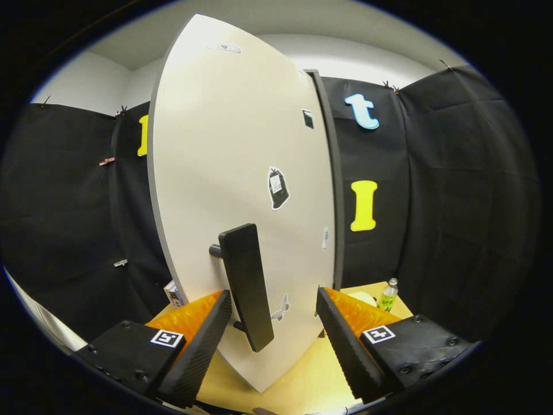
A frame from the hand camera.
Operator: what depth is the point at 417,129 at
Report lengths in centimeters.
Robot: Depth: 68.1 cm.
Operator: what is distance of the point at 404,272 to the camera
Report lengths in centimeters.
Robot: Looks like 81.7 cm.
Operator: which is nearer, the point at 378,189 or the point at 355,325
Robot: The nearer one is the point at 355,325.
Operator: In the actual world, the point at 355,155 is how far from the point at 378,189? Report lengths in centimeters.
Robot: Best guess: 21.9 cm.
Operator: Quick one: depth of the point at 379,151? Report lengths in centimeters.
Robot: 79.4 cm or so.
